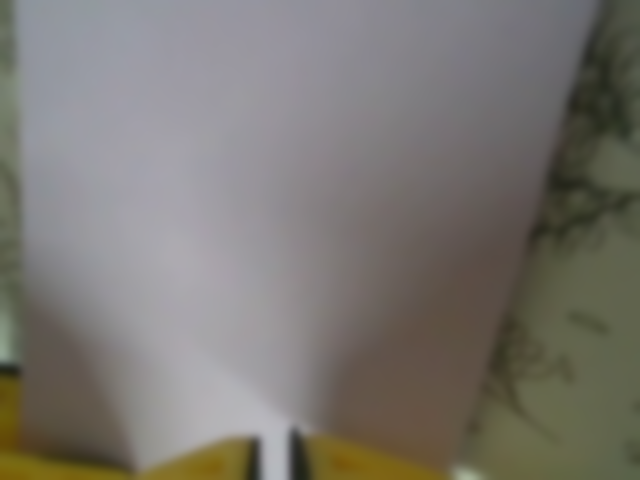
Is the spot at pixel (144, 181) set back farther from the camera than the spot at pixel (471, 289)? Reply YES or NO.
YES
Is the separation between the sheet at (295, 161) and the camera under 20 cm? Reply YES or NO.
YES
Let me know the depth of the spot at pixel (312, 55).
About 9.0 cm from the camera.
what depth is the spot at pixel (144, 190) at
Roughly 11.3 cm.
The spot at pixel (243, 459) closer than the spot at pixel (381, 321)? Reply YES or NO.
YES
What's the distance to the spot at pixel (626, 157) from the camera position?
Roughly 7.0 cm.
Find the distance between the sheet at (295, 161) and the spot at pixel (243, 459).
Approximately 5.0 cm.
